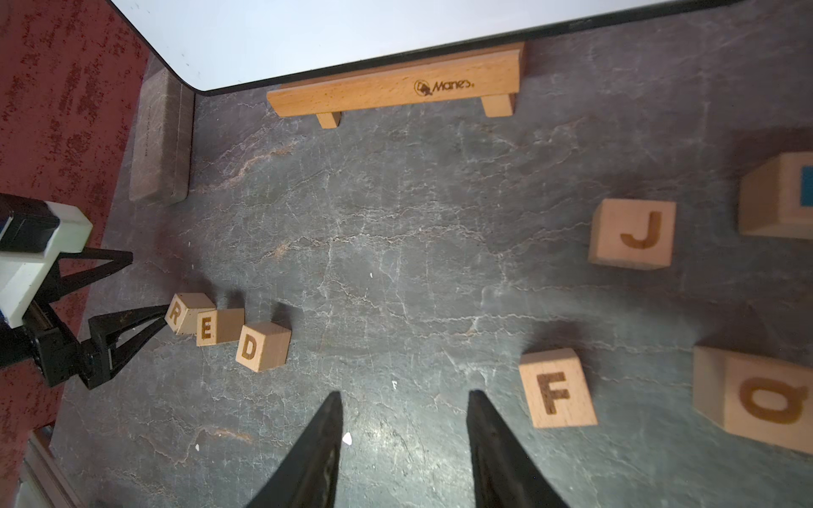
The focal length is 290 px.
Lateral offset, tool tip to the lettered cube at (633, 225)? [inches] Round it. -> right: 4
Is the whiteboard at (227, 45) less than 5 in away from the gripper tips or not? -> No
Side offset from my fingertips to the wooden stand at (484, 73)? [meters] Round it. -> right: 0.04
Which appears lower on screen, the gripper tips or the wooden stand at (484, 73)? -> The gripper tips
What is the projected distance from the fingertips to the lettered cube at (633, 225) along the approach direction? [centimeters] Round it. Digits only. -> 7
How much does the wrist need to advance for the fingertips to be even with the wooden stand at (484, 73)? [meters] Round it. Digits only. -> 0.12
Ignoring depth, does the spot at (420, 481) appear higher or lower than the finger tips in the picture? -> Lower
